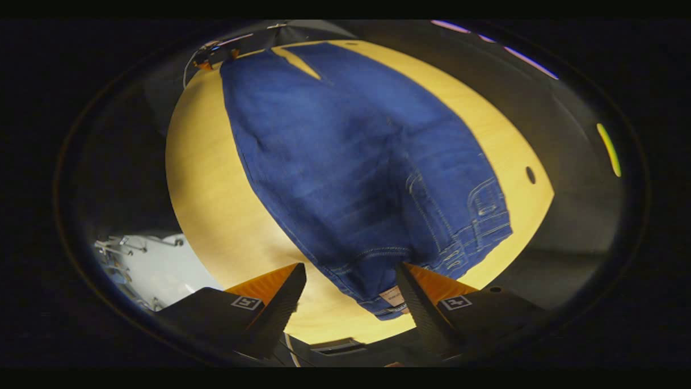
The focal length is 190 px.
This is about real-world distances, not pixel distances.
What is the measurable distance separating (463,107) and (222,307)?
0.448 m

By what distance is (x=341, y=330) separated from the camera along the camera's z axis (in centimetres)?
18.9

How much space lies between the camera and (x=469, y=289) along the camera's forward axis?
0.077 meters

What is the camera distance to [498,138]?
272 millimetres

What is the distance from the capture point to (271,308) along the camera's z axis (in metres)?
0.070

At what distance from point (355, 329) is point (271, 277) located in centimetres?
18.7

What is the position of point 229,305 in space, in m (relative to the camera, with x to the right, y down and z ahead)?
(-0.056, 0.059, 0.057)

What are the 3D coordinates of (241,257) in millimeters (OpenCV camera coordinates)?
(-120, 81, 172)

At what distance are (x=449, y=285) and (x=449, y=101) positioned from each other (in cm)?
34.7

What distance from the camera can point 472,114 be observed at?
271mm

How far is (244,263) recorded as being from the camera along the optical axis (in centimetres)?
17.2

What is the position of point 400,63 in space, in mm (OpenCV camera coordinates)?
(106, -298, 260)

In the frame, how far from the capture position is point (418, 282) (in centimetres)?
10.3

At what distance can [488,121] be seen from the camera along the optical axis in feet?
0.916

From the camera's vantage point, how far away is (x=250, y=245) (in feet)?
0.576
